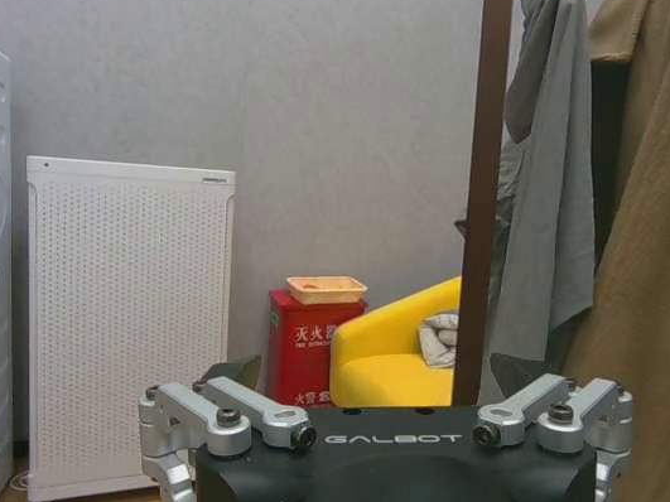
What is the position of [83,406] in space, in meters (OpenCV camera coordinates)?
(-0.611, 0.381, 1.228)

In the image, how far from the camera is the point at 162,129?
5.027 feet

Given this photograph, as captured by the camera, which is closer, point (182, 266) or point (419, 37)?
point (182, 266)

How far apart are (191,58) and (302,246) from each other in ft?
2.284

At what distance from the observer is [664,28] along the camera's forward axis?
1.082ft

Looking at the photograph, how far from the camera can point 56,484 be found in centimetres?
123.8

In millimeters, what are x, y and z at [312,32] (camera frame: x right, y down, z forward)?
(-75, -734, 1666)

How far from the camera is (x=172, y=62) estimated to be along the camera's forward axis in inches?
59.87

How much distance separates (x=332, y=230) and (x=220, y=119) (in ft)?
1.743

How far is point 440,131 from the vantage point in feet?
6.211

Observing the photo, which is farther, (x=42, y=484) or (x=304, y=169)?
(x=304, y=169)

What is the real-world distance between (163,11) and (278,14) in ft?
1.159

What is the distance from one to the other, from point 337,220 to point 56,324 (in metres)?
0.942

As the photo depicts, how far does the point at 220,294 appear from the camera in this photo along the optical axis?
1311 millimetres

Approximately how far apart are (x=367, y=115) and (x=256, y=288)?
0.726m

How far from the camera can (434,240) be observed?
1.939 m

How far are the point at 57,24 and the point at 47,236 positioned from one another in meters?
0.670

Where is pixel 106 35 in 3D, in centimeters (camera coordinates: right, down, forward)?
(-66.0, -62.3, 145.3)

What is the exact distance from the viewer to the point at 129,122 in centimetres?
150.2

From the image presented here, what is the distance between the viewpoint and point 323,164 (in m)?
1.741
